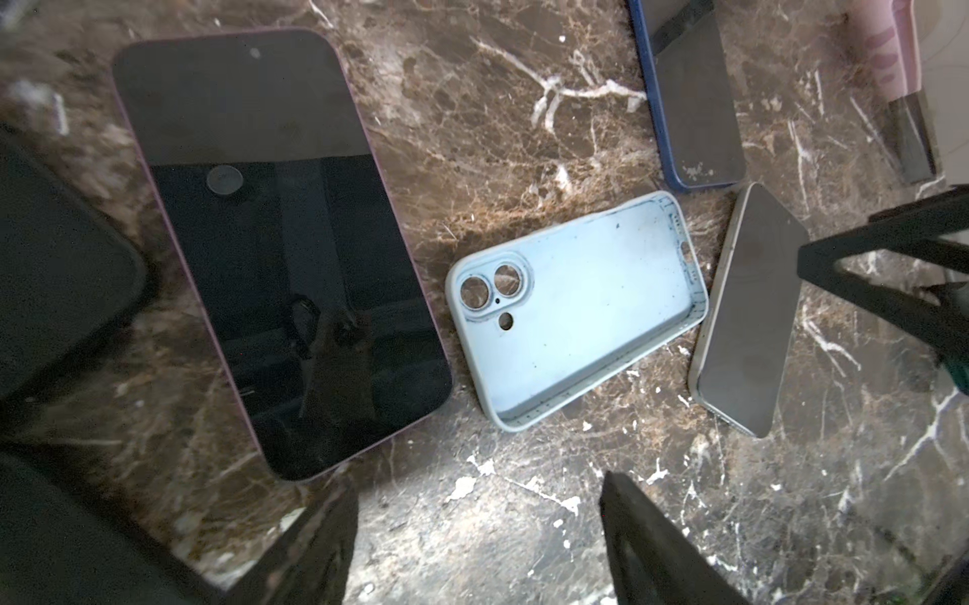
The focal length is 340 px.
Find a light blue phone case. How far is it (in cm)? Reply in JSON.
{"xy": [610, 295], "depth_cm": 18.3}
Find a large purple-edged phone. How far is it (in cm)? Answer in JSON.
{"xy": [240, 110], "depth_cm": 11.9}
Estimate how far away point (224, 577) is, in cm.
11.2
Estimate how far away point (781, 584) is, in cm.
21.4
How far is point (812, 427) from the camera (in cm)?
24.2
